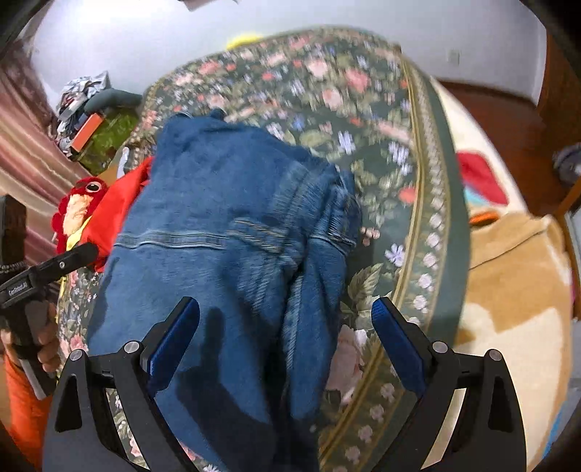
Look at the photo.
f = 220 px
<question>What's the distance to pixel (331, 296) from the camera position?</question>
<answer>Estimated at 119 mm.</answer>
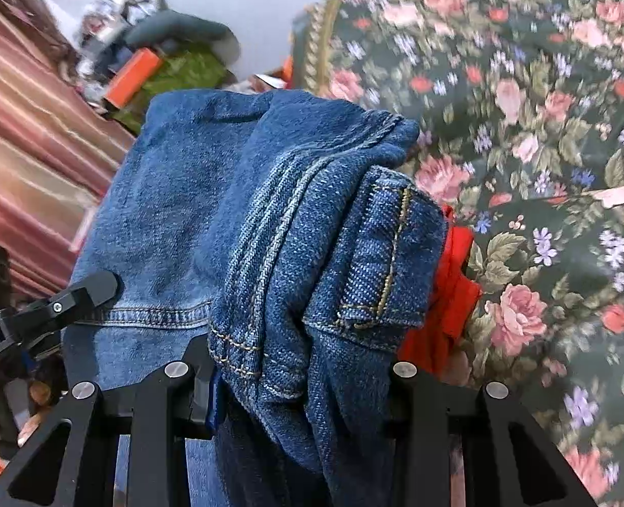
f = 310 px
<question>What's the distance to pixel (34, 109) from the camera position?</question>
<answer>Estimated at 979 mm.</answer>
